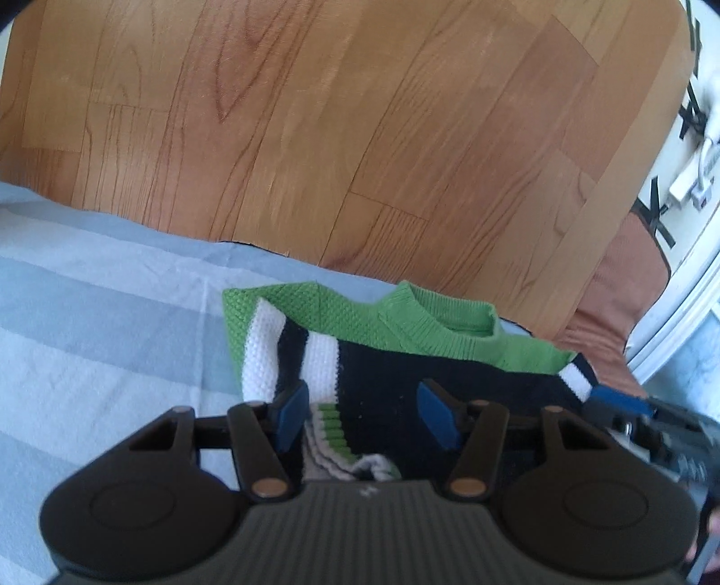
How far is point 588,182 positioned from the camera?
311 millimetres

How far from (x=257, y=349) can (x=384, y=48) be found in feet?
0.780

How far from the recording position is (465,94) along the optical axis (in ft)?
0.785

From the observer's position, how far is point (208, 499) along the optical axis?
51 mm

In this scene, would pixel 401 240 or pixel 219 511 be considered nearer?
pixel 219 511

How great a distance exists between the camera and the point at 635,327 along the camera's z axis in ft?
1.882

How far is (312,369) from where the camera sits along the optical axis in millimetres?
191

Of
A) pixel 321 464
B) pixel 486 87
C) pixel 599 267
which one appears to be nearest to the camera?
pixel 321 464

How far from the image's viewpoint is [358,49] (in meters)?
0.202

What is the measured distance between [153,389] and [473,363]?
0.738 ft

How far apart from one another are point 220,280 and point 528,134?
310 mm

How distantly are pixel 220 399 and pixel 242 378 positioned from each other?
2.0cm

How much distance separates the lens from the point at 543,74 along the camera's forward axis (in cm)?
22.6

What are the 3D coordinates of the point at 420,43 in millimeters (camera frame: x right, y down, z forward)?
(42, -210, 203)

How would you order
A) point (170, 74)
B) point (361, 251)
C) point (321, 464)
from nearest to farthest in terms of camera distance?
point (321, 464) → point (170, 74) → point (361, 251)

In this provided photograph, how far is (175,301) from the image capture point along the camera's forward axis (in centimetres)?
19.6

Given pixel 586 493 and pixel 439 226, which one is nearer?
pixel 586 493

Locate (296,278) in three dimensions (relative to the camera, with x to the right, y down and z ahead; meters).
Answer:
(-0.061, -0.025, 0.281)

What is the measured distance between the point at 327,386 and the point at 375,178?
0.188 meters

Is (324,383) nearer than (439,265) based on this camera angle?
Yes

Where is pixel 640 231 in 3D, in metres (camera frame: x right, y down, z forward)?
(0.405, -0.114, 0.366)

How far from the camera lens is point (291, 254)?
0.304m

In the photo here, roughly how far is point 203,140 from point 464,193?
0.801 feet
